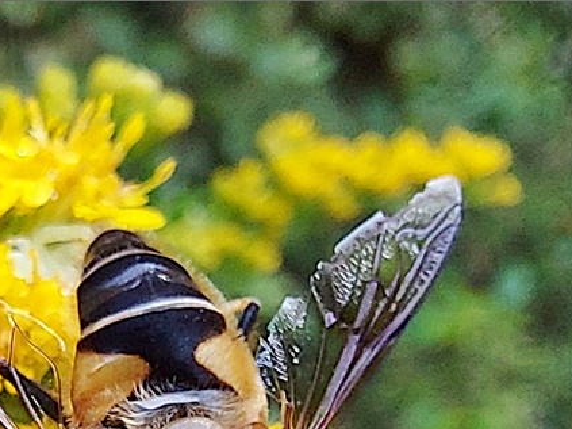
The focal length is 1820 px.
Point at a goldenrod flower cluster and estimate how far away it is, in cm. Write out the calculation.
Pixel: (330, 184)
Endpoints: (165, 230), (506, 146)
Apparent size = √((506 - 165)² + (230 - 146)²) = 351 px
Actual size ≈ 1.5 cm
Depth = focal length × actual size / apparent size = 1820 × 1.5 / 351 = 7.8 cm
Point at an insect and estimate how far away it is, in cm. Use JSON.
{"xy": [158, 409], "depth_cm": 4.8}
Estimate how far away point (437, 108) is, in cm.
9.0
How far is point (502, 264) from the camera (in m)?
0.090
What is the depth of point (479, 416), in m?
0.085
